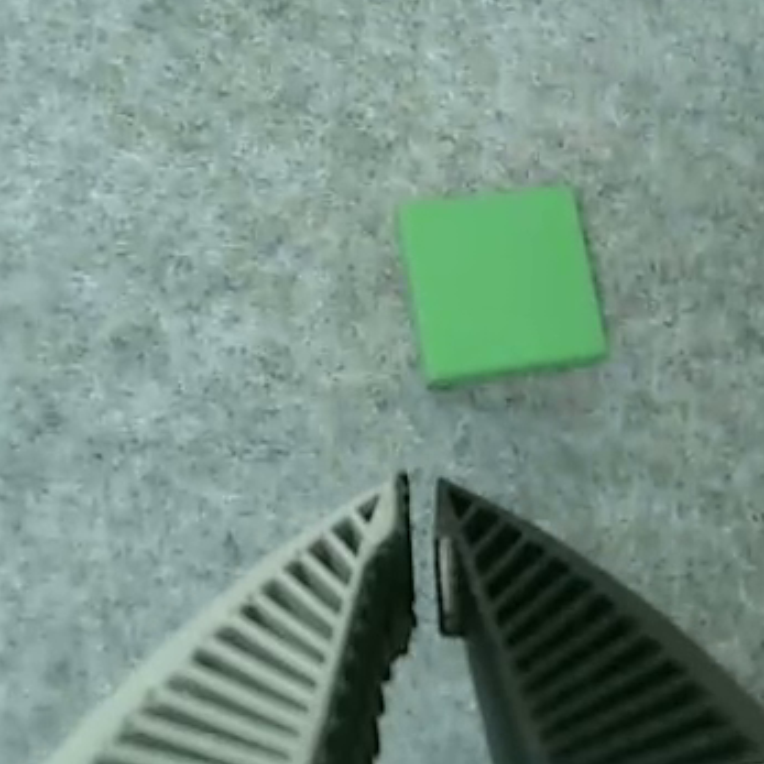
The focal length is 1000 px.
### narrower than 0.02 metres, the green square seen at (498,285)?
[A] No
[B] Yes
[A]

